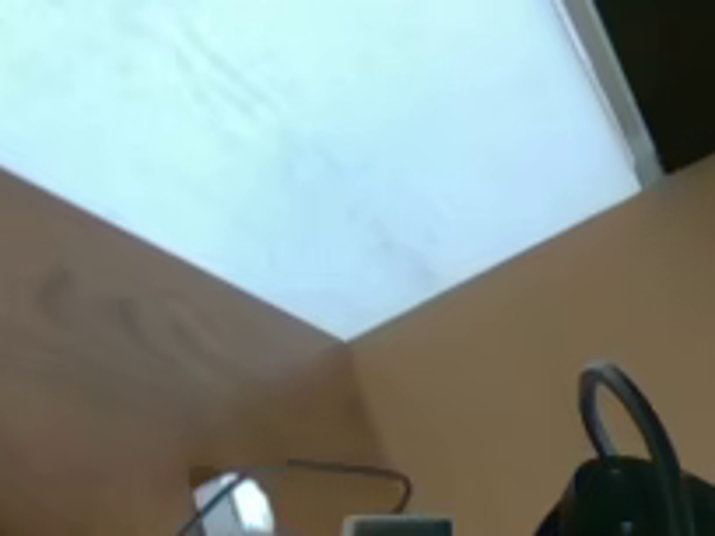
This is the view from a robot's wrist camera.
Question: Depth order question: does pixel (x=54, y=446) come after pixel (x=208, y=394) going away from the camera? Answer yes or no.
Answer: no

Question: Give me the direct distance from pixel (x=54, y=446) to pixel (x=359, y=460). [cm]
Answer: about 51.9 cm

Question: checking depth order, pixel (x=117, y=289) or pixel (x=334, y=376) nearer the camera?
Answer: pixel (x=117, y=289)

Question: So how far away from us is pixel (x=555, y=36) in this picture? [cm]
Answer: about 85.1 cm

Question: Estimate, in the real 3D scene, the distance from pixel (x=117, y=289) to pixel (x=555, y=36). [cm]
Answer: about 37.1 cm

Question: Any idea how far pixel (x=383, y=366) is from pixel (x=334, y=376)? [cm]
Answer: about 7.1 cm

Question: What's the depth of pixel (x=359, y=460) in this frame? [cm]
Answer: about 113.8 cm

